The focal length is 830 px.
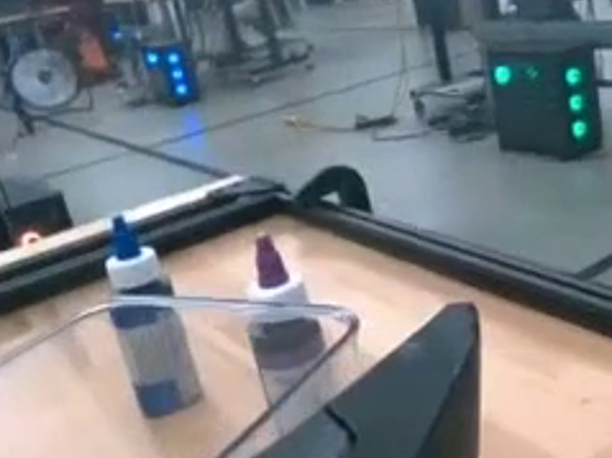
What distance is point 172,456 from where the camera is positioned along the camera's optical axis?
47.1 cm

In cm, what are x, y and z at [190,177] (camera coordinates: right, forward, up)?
(-52.7, 423.3, 25.1)

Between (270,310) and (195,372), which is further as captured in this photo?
(195,372)

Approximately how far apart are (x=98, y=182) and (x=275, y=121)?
1147mm

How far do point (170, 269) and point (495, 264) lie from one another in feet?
1.01

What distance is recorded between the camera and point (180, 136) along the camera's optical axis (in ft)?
16.56

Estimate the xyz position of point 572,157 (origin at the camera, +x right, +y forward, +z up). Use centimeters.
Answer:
(114.3, 340.8, 31.0)

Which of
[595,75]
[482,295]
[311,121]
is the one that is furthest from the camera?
[311,121]

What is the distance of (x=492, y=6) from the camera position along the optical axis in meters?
3.64

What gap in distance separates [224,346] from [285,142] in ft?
13.78

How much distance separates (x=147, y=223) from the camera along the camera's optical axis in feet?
2.77

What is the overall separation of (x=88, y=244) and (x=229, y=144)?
4.19m

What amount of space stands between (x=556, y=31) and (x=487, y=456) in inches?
128.58

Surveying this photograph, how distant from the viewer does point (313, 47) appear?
5604 mm

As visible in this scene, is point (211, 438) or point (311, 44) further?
point (311, 44)

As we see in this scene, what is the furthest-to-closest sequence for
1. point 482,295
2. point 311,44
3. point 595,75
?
1. point 311,44
2. point 595,75
3. point 482,295

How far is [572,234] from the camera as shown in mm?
2663

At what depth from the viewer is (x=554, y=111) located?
11.135 ft

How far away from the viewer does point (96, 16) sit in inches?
212.00

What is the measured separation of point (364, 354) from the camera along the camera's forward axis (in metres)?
0.52

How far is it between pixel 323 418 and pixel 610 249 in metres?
2.60

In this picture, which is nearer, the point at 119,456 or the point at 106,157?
the point at 119,456

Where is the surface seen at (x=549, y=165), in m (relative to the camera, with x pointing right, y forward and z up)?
(1.038, 3.408, 0.275)
